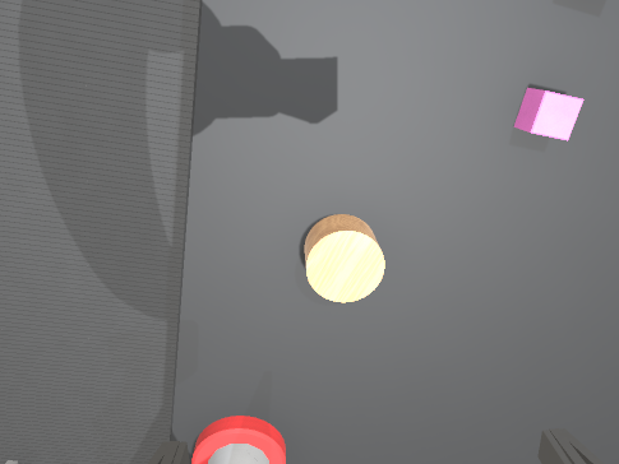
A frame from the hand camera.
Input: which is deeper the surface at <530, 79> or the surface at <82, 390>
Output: surface at <82, 390>
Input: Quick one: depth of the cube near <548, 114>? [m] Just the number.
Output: 0.35
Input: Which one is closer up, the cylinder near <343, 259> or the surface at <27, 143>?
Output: cylinder near <343, 259>
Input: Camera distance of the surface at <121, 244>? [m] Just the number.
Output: 1.40
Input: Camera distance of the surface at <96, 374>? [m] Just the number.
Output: 1.55
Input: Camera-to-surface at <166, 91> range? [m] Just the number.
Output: 1.26
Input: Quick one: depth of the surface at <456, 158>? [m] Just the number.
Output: 0.39
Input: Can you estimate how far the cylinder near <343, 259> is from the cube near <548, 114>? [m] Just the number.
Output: 0.18
